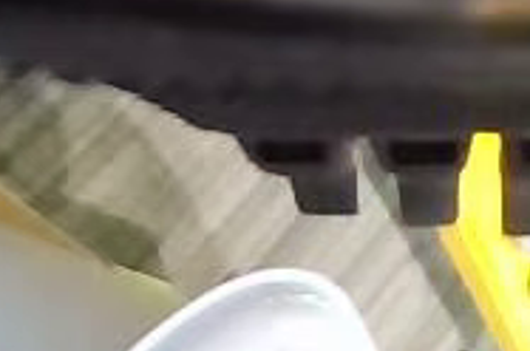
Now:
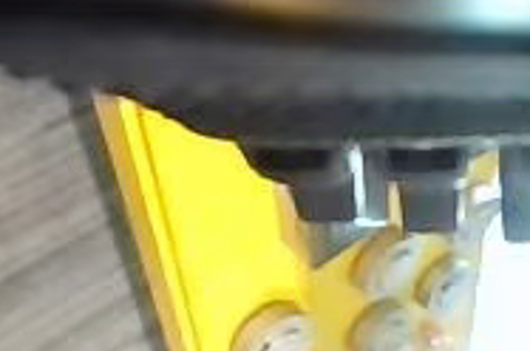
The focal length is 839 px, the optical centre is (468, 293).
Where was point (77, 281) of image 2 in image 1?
[346, 215]
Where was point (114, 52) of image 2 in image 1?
on the gripper
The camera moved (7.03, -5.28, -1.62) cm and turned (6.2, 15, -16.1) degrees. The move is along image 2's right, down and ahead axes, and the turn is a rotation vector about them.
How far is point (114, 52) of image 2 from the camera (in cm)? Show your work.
In image 1: it moves with the camera, so can't triangulate
Depth by eye ~ 5.6 cm
